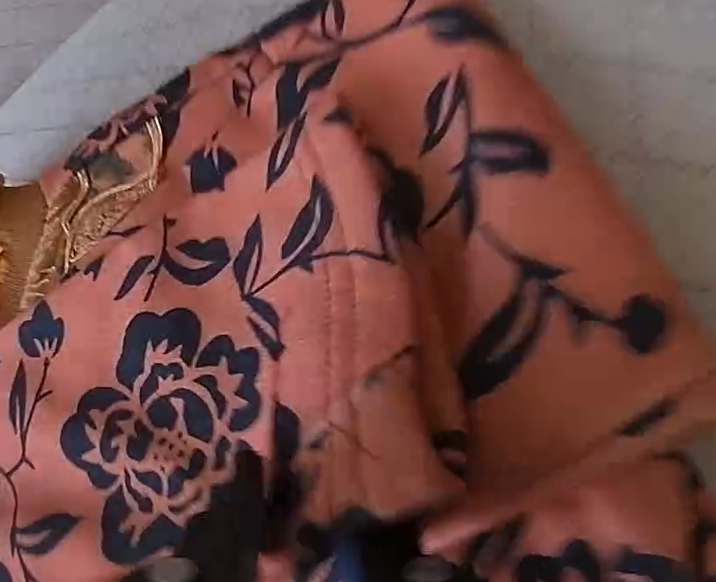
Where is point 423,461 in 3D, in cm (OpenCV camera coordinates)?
(1.2, 2.9, 9.1)

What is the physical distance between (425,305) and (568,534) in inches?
2.09

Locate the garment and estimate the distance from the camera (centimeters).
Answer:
[325, 318], 11.2 centimeters

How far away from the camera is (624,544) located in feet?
0.27

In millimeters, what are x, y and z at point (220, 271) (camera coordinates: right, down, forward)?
(-36, -5, 139)

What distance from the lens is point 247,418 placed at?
4.69 inches

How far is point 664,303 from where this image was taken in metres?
0.09

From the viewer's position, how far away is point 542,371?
101 mm

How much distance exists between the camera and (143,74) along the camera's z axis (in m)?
0.28

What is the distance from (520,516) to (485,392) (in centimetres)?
2.5

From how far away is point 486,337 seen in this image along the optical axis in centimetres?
10.8

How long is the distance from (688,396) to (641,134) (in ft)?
0.28

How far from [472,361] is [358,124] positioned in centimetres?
6.7

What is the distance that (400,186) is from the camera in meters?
0.13

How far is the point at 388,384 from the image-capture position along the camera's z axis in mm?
97

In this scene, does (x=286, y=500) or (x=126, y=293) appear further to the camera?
(x=126, y=293)

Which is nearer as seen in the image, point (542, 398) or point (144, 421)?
point (542, 398)

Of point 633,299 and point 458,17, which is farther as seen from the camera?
point 458,17
